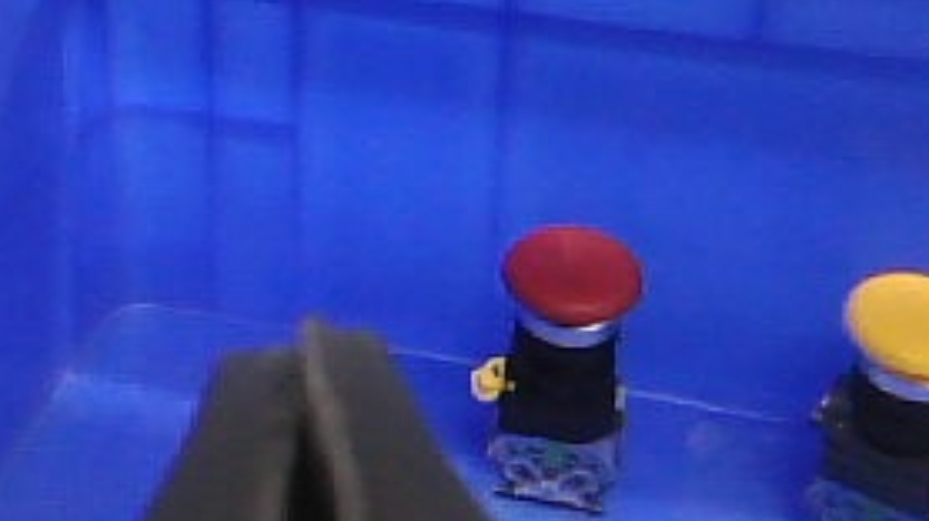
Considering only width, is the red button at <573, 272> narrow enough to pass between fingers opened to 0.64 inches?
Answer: no
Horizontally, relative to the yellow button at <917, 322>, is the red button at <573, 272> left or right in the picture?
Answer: left
